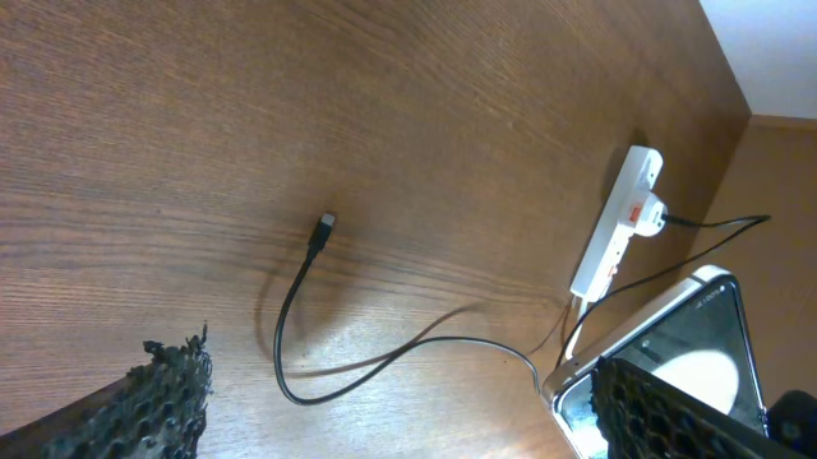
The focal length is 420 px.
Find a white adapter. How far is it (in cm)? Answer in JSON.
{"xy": [633, 211], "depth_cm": 49.3}
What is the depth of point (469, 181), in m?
0.36
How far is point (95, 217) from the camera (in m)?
0.21
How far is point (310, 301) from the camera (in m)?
0.30
